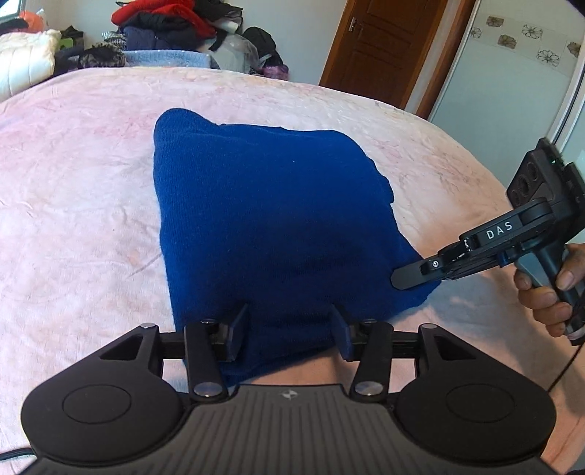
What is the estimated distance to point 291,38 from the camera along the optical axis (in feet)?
5.78

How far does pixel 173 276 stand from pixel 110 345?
64 mm

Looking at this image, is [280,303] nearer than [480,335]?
Yes

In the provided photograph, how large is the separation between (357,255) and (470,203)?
1.033 ft

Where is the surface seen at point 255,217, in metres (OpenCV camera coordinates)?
(-0.020, -0.015, 0.163)

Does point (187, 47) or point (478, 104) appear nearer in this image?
point (478, 104)

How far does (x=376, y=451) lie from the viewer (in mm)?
39

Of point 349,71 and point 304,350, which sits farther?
point 349,71

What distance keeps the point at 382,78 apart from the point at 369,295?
8.352 feet

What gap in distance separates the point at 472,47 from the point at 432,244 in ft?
4.83

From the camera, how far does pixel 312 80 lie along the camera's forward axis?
2.06 meters

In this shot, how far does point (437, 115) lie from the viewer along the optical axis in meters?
1.25

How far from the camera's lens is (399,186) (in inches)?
12.53

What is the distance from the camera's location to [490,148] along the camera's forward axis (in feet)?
3.27

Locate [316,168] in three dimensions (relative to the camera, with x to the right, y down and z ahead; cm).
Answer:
(2.3, -6.1, 21.9)

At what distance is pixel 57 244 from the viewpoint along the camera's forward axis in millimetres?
139

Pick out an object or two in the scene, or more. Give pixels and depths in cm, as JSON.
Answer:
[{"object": "dark blue knitted garment", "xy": [270, 219], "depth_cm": 16.6}, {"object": "brown door", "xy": [384, 48], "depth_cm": 182.7}]

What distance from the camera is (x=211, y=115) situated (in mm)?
326
